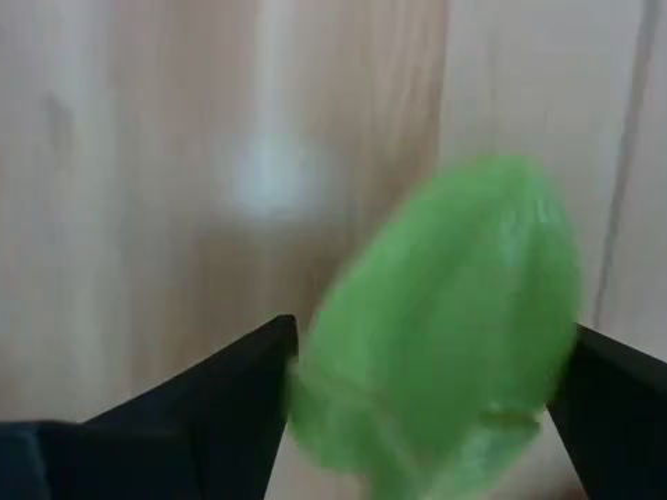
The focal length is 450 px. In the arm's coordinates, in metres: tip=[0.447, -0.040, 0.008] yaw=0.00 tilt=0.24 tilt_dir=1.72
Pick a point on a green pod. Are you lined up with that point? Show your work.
Green pod: at (425, 370)
Spot straight below the gripper: (411, 333)
Offset right in the image ≈ 0.002 m
Offset up in the image ≈ -0.001 m
Image right, in the arm's axes = (cos(yaw), sin(yaw)) = (cos(0.00), sin(0.00)) = (1.000, 0.000)
Image up, in the arm's axes = (-sin(yaw), cos(yaw)) = (0.000, 1.000)
Move = offset right * image right + offset up * image up = 0.002 * (1.000, 0.000) + (-0.001) * (0.000, 1.000) = (0.002, -0.001) m
Goal = tip + move = (0.447, -0.040) + (0.002, -0.001) = (0.449, -0.041) m
Length of the move = sqrt(0.002^2 + (-0.001)^2) = 0.002 m
Lined up (within 0.02 m)? 0.002 < 0.02, so yes
